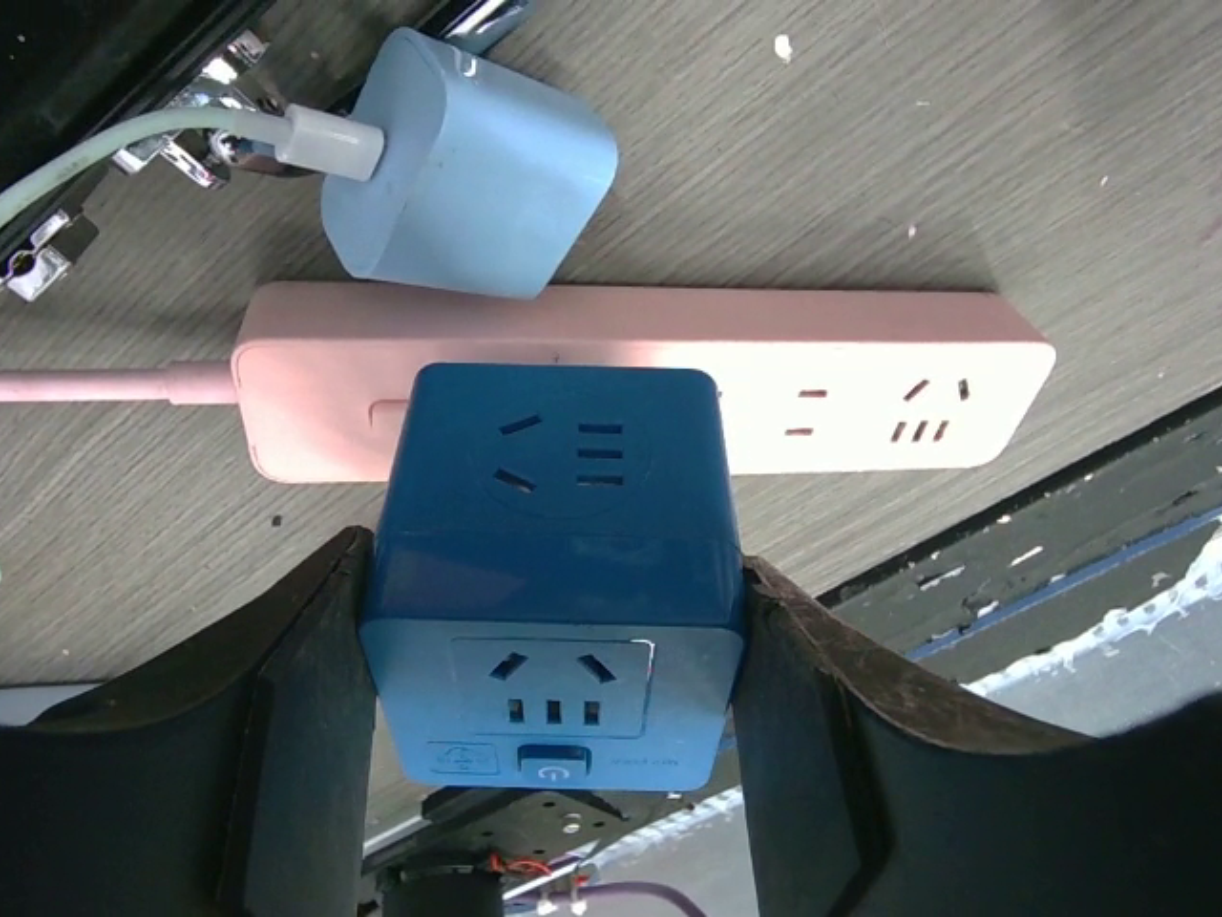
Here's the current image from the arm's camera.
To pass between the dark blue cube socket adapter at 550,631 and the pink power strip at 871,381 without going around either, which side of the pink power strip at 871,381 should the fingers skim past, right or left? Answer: Left
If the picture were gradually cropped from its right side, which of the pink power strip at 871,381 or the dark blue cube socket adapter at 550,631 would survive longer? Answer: The dark blue cube socket adapter
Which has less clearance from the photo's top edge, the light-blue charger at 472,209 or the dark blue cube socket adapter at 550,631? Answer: The light-blue charger
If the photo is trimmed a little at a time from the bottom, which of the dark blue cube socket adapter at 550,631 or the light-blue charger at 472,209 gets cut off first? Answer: The dark blue cube socket adapter
